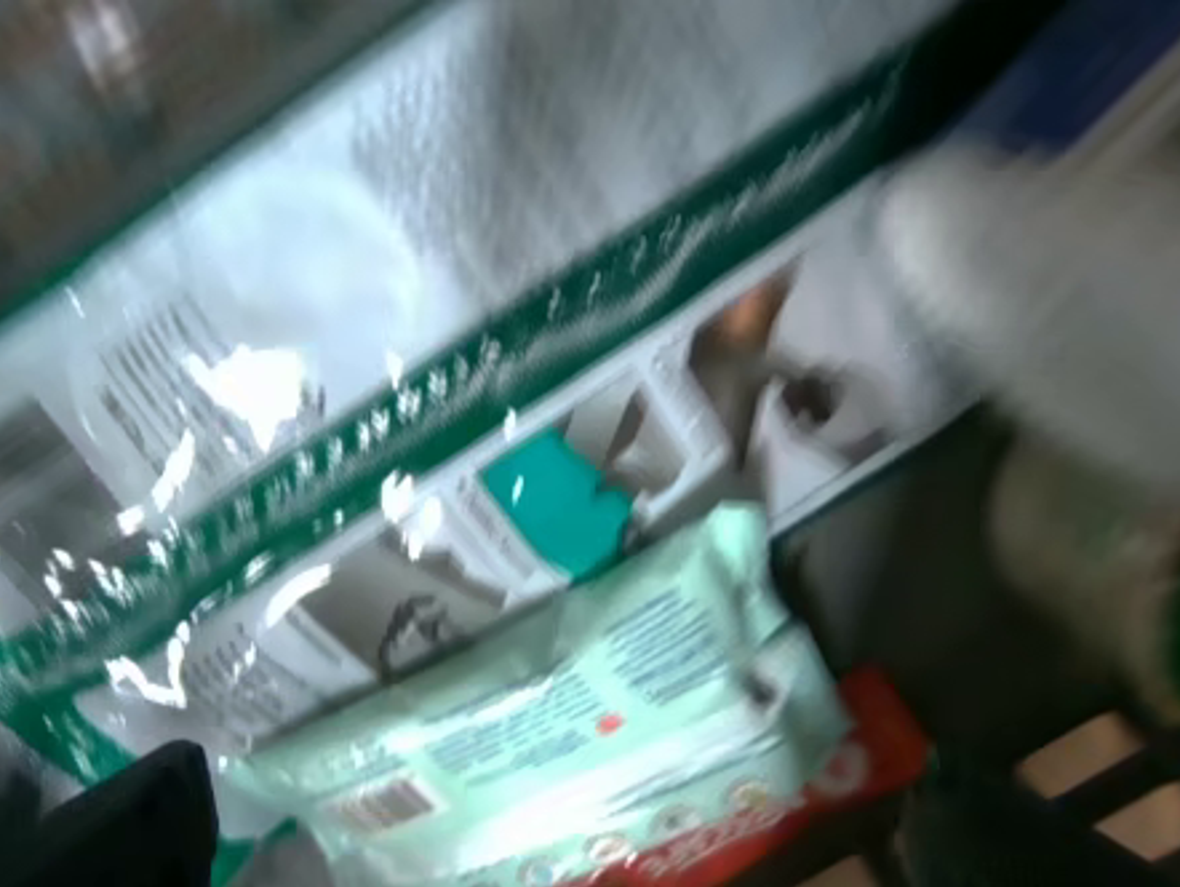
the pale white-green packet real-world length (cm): 13.2
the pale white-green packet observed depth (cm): 19.1
